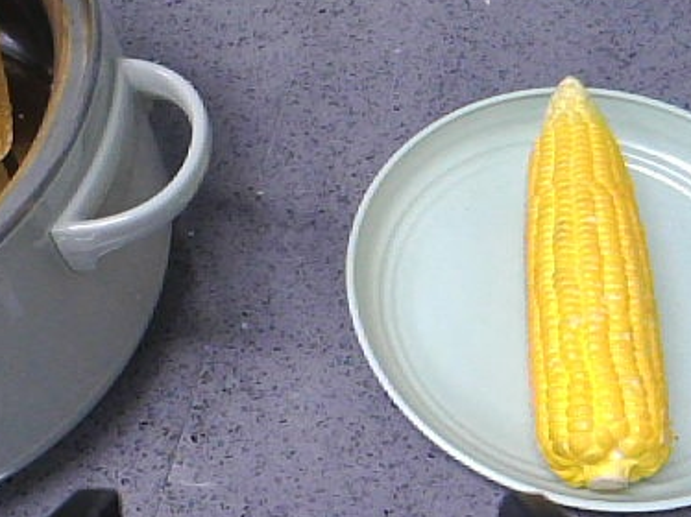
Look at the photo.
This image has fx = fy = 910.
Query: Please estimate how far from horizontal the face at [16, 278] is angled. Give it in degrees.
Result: 86
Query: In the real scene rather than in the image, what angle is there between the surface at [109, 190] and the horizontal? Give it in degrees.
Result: 81
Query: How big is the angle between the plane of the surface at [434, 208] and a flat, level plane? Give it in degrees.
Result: 17
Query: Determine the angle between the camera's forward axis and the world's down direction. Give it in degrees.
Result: 33
